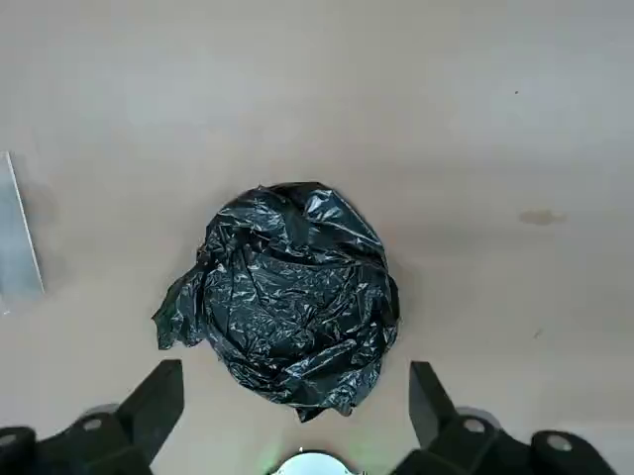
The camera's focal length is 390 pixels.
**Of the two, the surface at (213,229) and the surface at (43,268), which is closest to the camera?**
The surface at (213,229)

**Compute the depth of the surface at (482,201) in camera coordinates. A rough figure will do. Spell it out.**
Fifty-nine centimetres

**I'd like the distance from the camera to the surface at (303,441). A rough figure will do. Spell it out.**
Seventy-two centimetres

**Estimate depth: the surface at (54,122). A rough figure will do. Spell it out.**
Fifty-six centimetres

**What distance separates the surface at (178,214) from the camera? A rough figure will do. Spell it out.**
Sixty centimetres

